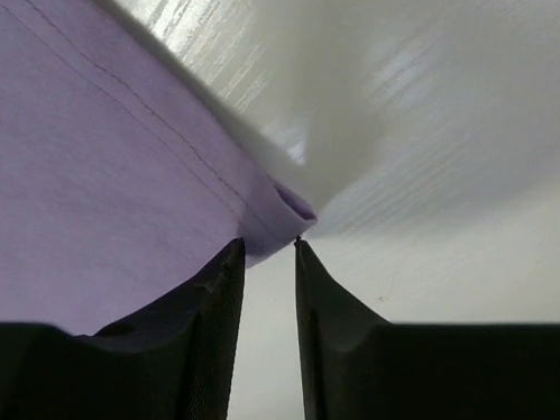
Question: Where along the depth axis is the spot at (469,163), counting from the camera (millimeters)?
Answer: 130 millimeters

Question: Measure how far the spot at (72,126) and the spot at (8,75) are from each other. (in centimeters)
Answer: 2.1 centimeters

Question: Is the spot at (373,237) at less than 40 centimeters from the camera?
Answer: yes

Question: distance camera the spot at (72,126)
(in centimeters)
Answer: 13.1 centimeters

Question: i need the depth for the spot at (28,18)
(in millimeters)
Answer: 109 millimeters

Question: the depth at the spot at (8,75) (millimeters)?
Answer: 121 millimeters

